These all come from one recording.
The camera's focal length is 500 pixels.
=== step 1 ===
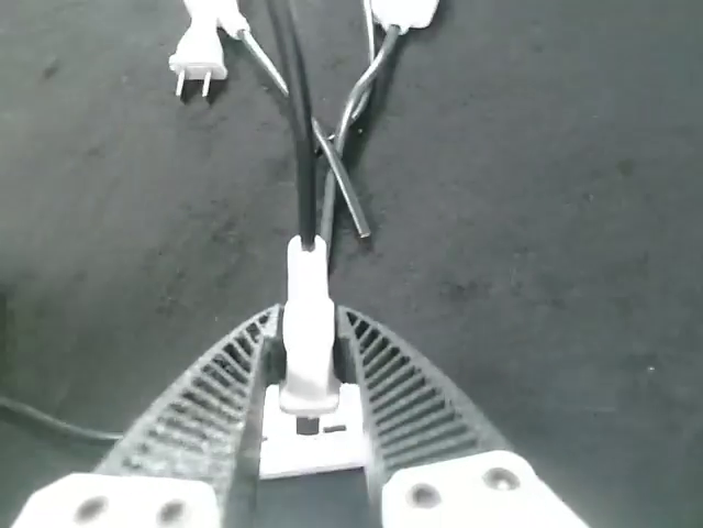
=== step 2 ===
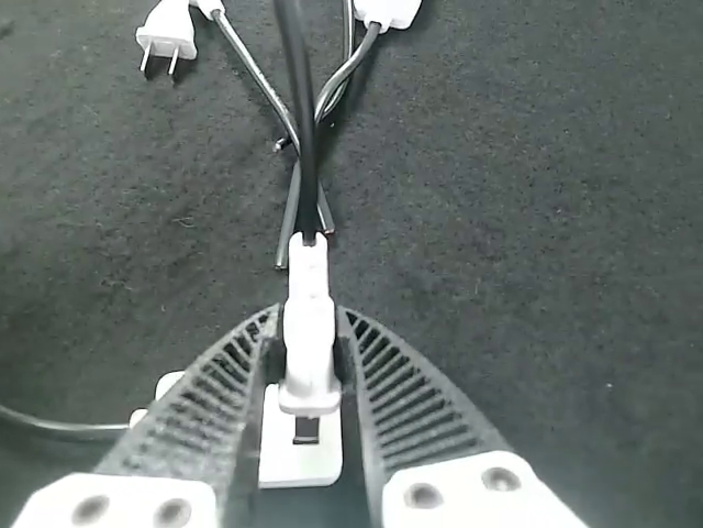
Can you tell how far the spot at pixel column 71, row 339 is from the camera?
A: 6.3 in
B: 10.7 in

A

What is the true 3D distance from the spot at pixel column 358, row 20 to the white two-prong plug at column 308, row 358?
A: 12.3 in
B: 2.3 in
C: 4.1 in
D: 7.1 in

D

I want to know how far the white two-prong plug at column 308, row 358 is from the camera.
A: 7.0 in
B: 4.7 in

B

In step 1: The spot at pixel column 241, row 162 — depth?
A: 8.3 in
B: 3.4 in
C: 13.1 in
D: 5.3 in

A

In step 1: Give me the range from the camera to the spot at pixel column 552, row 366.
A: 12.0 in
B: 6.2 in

B

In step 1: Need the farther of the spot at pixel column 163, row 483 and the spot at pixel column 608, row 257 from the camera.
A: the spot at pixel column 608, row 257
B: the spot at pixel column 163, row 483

A

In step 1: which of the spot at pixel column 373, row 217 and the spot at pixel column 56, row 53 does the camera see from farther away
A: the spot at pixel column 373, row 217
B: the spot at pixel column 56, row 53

B

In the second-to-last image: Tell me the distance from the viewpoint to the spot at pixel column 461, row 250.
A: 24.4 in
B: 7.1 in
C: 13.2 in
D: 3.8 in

B

